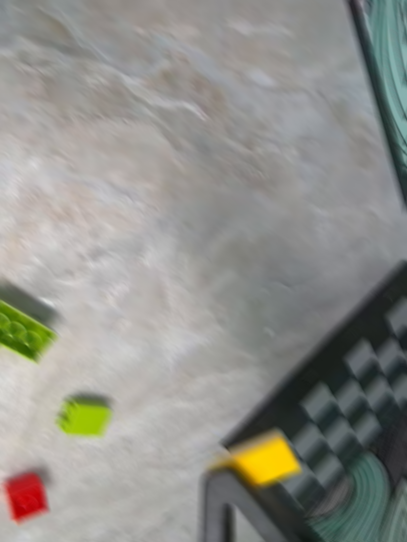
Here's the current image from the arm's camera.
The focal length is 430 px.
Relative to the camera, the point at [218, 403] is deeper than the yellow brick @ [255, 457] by 29.7 cm.
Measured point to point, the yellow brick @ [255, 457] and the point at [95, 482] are 29.3 cm apart.
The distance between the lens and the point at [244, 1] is 41.5 cm.
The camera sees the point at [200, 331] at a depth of 48.0 cm.
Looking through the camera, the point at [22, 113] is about 32.4 cm away.
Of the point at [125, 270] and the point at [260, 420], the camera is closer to the point at [125, 270].
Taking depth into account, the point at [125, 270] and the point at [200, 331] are 11.9 cm apart.
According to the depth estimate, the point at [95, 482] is 44.8 cm from the camera.
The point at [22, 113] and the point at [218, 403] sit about 37.9 cm from each other.
